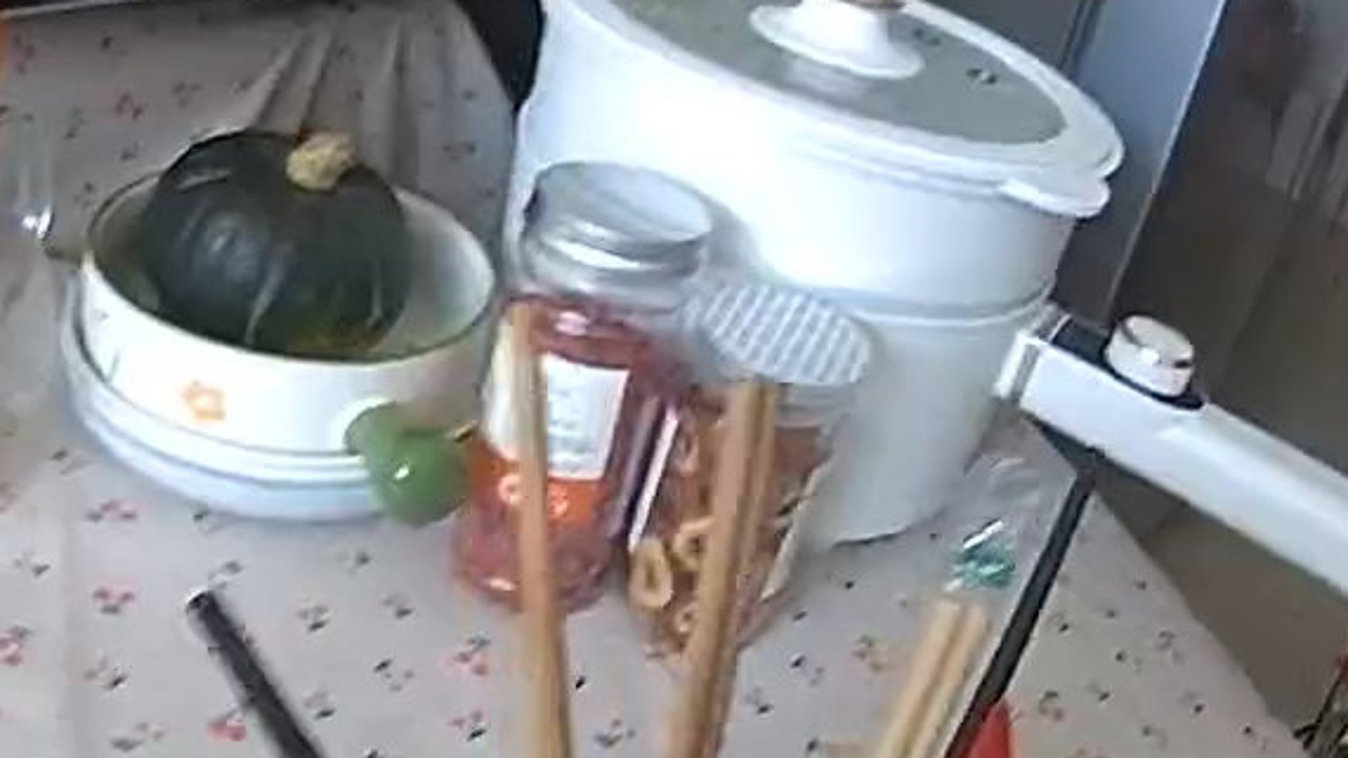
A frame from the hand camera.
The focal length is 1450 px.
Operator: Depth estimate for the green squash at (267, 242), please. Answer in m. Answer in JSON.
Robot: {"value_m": 0.488}
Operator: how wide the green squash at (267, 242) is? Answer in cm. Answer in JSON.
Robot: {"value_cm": 10.1}
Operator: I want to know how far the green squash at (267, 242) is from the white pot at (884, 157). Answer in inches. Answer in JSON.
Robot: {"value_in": 8.2}
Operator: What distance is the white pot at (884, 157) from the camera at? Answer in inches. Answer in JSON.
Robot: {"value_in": 17.5}
